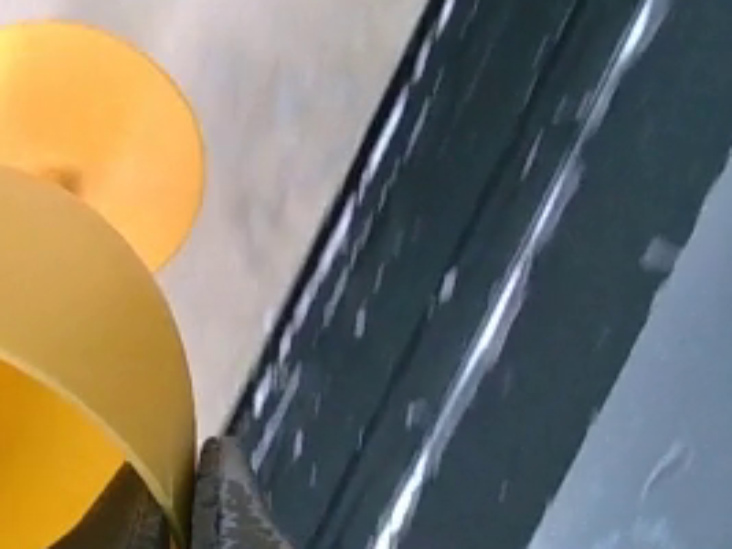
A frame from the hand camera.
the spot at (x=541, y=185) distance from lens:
37 centimetres.
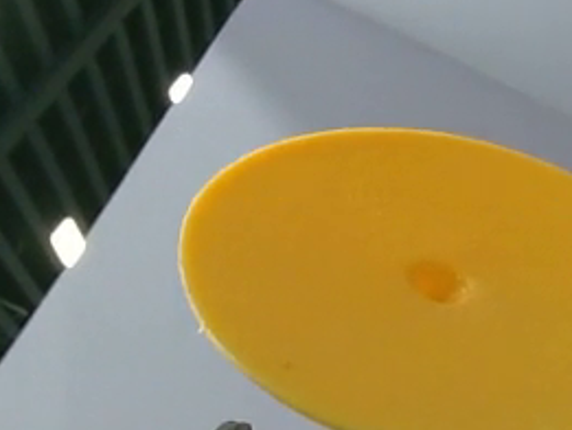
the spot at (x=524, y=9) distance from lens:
88 centimetres.
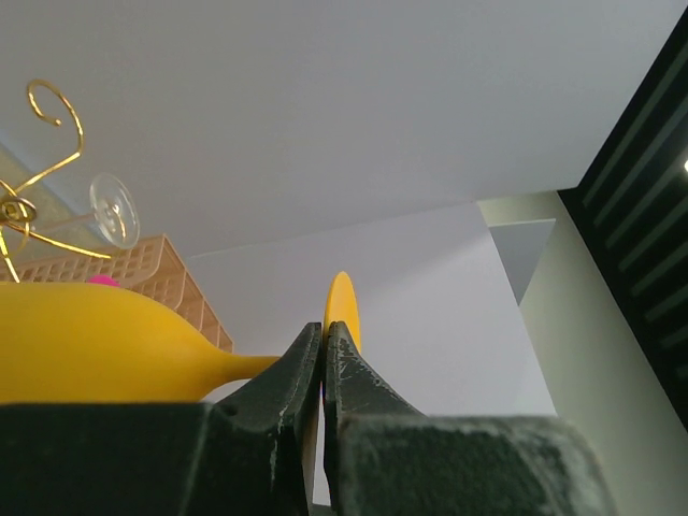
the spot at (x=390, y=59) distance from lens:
72 centimetres.
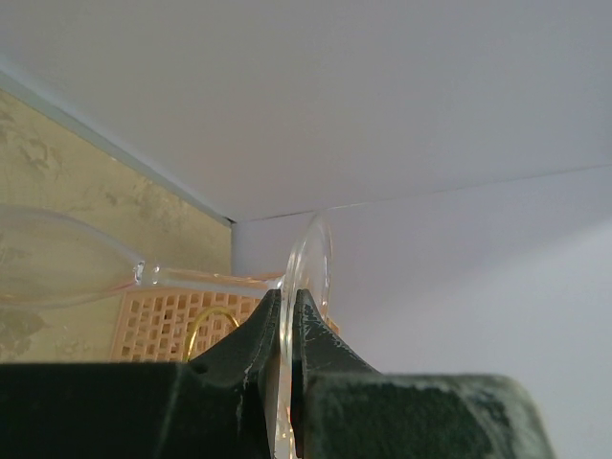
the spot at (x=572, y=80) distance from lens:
53 centimetres.
